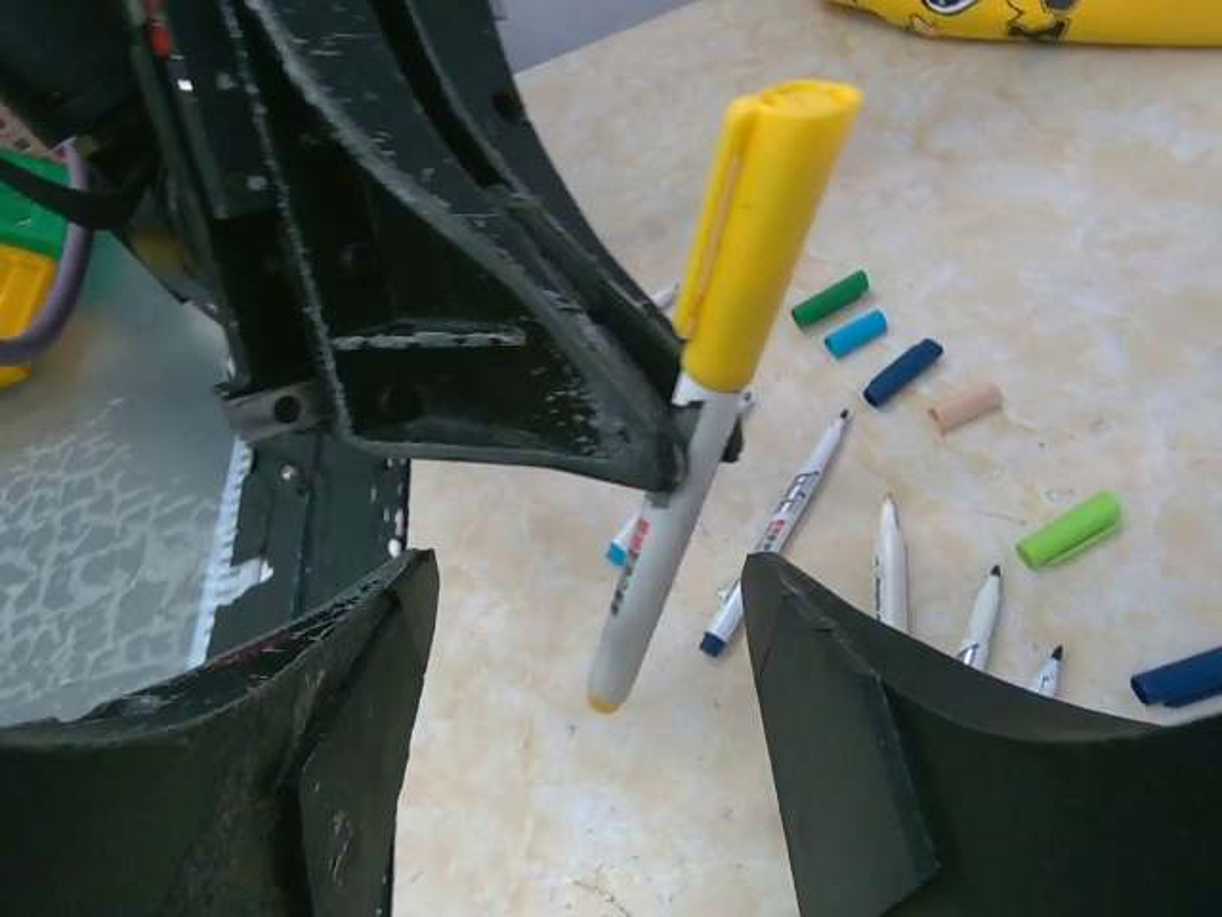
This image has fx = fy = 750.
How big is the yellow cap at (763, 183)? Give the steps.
True size ~ 4.0 cm
Opposite edges: (689, 373), (804, 81)
Apparent size = sqrt((804 - 689)**2 + (373 - 81)**2) = 314 px
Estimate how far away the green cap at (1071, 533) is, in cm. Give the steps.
True size ~ 4.4 cm
Opposite edges: (1025, 562), (1119, 504)
Apparent size = sqrt((1119 - 1025)**2 + (562 - 504)**2) = 110 px
Depth = focal length * true size / apparent size = 750 * 4.4 / 110 = 30.0 cm
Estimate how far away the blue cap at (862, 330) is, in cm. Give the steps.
True size ~ 3.2 cm
Opposite edges: (827, 350), (884, 319)
Apparent size = sqrt((884 - 827)**2 + (350 - 319)**2) = 65 px
Depth = focal length * true size / apparent size = 750 * 3.2 / 65 = 36.9 cm
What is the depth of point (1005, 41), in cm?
46.0
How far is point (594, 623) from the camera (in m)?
0.350
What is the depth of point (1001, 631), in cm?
29.2
